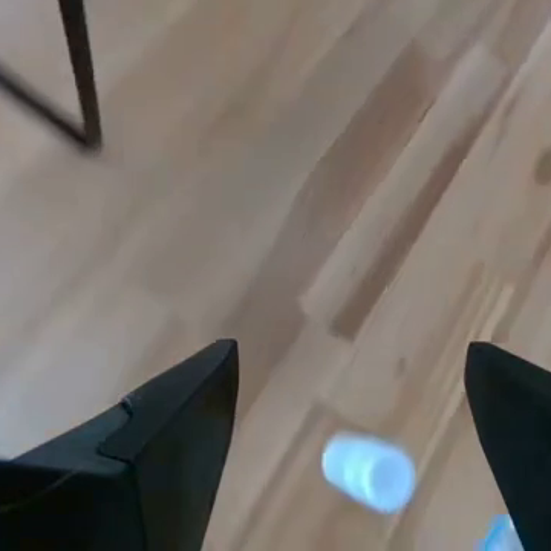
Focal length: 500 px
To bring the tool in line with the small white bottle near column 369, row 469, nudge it right.
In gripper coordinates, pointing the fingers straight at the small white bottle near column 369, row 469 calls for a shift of 1.8 cm to the right and 13.0 cm down.
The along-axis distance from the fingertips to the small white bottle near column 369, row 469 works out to 11.7 cm.
